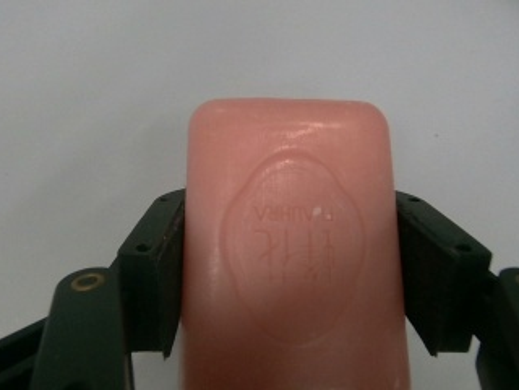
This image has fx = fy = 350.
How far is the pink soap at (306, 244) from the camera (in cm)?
8.1
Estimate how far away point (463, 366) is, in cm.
11.1
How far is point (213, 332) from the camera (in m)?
0.07
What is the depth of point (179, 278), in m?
0.08
